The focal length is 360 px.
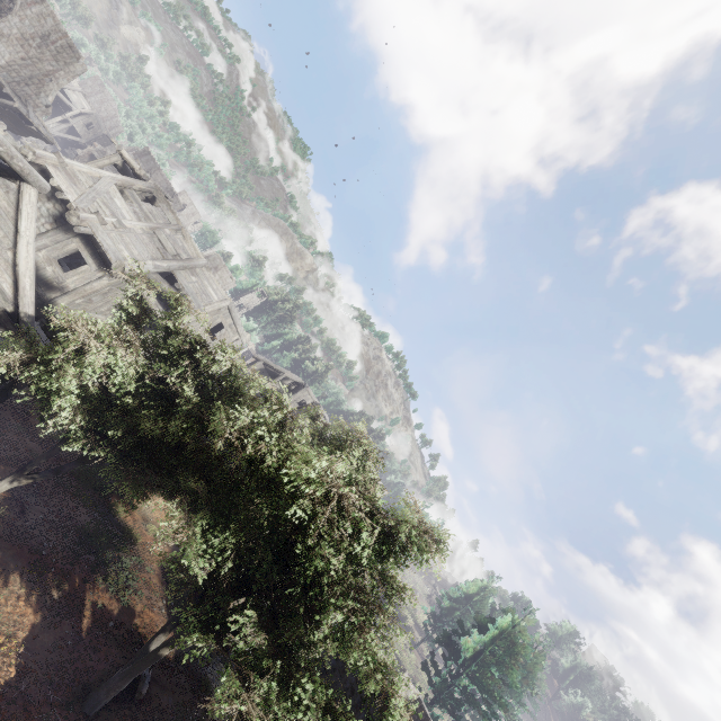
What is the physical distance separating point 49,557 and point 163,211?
52.9 ft

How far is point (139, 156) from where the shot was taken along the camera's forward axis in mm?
45469

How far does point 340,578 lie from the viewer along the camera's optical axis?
724 cm

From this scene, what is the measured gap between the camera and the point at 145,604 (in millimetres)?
11438

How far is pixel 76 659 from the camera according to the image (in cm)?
841

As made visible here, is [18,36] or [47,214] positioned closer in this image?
[47,214]

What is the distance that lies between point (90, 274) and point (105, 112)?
83.7m

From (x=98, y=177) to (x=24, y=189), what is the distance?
19.2 feet

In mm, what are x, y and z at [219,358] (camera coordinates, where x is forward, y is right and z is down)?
(9133, -3582, -43)

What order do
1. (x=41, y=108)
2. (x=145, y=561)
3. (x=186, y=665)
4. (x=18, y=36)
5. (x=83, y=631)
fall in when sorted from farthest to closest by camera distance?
1. (x=41, y=108)
2. (x=18, y=36)
3. (x=145, y=561)
4. (x=186, y=665)
5. (x=83, y=631)

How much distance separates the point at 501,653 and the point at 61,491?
25.7 metres

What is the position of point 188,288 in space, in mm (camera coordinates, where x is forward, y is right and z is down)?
(17688, -8429, -3510)

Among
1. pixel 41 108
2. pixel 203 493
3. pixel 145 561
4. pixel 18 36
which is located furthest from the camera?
pixel 41 108

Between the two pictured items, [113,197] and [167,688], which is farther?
[113,197]

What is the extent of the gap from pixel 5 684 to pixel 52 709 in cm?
104

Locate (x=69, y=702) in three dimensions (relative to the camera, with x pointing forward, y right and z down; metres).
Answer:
(7.50, -6.06, 7.11)

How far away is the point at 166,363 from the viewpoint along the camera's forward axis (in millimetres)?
9961

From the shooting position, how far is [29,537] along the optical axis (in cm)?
974

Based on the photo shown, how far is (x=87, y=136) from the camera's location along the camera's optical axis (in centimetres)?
4603

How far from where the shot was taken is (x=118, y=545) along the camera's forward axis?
40.9ft

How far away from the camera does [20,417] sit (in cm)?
1406

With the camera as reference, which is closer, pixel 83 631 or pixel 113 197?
pixel 83 631

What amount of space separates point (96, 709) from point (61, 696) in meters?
0.76
